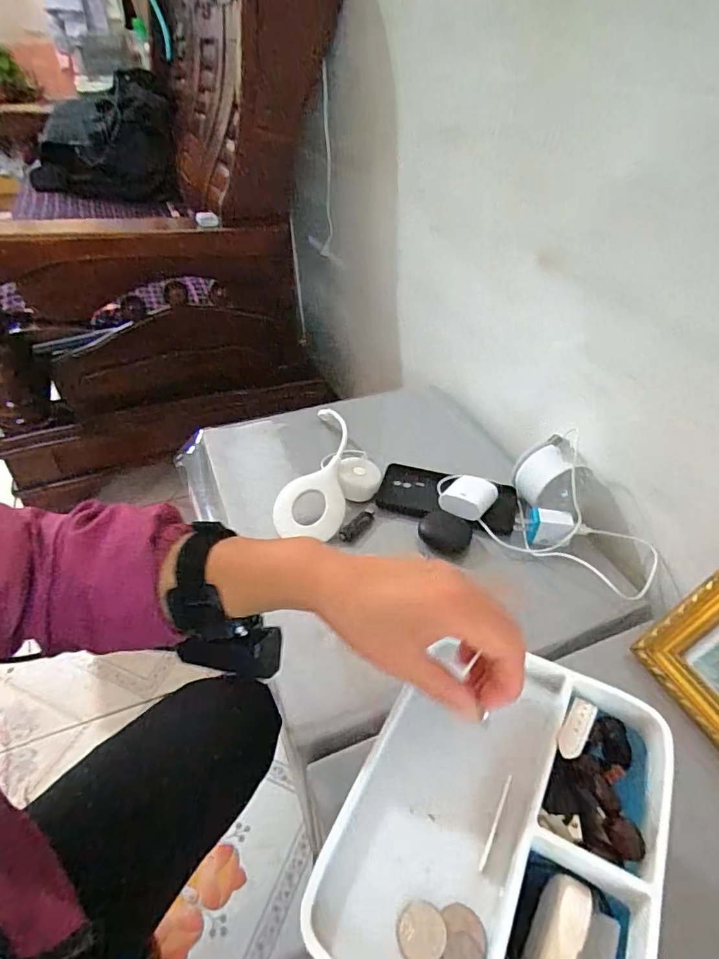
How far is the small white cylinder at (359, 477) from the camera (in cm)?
64.6
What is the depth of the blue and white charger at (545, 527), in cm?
57.7
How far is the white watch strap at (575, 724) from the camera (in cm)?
31.4
